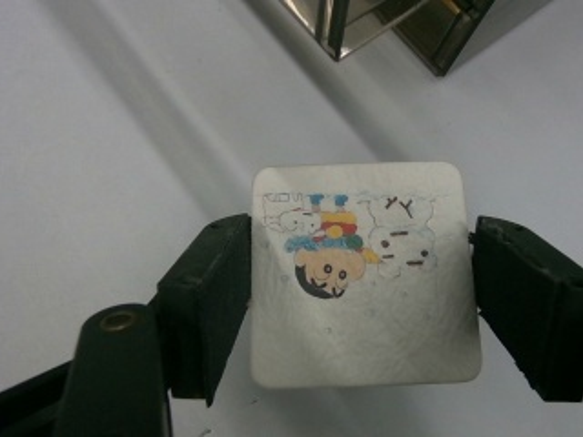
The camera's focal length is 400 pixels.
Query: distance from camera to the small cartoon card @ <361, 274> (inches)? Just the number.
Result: 3.5
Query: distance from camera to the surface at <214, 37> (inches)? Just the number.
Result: 6.8
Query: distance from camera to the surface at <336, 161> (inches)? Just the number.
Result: 6.3
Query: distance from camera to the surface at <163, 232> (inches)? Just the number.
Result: 5.9
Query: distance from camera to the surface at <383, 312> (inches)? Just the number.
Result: 3.4
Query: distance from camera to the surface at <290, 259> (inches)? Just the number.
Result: 3.6
